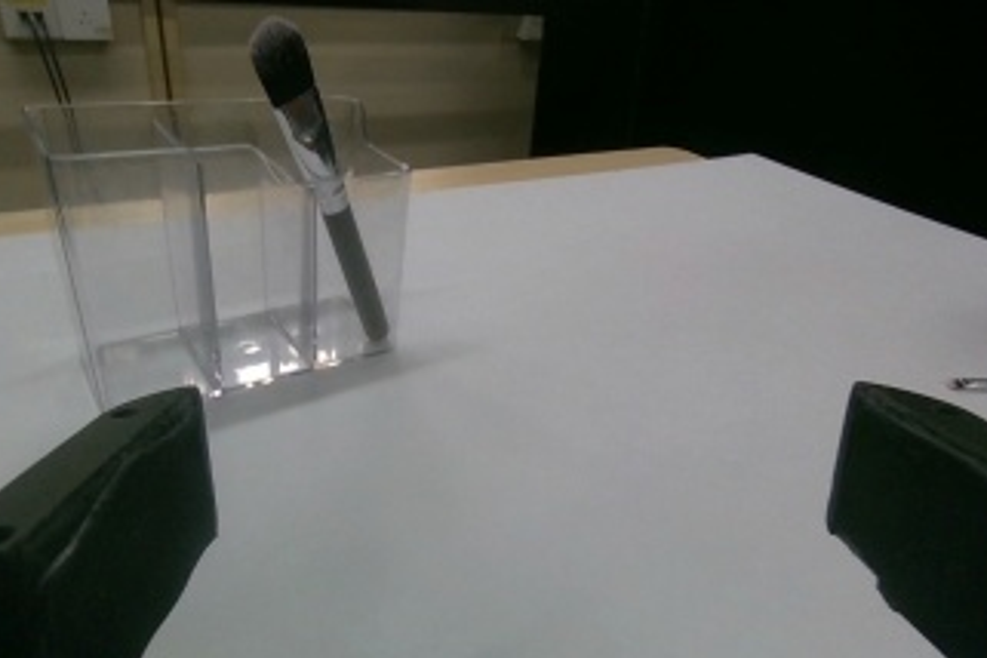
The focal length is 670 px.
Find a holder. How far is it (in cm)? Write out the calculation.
Position in the image: (213, 305)
Endpoints: (63, 257), (405, 219)
Size in pixels = sqrt((405 - 63)**2 + (257 - 219)**2) = 344 px
Real size ~ 12.5 cm
Distance from the camera = focal length * real size / size in pixels = 670 * 12.5 / 344 = 24.3 cm
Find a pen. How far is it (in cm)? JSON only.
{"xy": [970, 382], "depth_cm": 34.5}
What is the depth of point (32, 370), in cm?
27.2
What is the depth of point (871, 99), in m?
1.05
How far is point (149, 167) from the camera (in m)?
0.21
